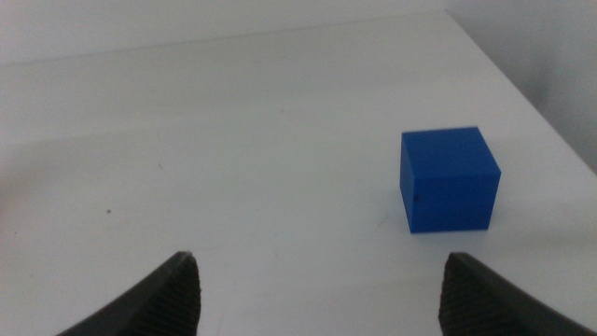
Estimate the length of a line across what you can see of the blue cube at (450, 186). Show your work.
True span ≈ 6.8 cm
Endpoints: (448, 129), (453, 230)
Span in pixels = √((453 − 448)² + (230 − 129)²) = 101 px
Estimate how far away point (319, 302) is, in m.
0.256
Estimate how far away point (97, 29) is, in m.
0.604
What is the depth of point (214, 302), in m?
0.264
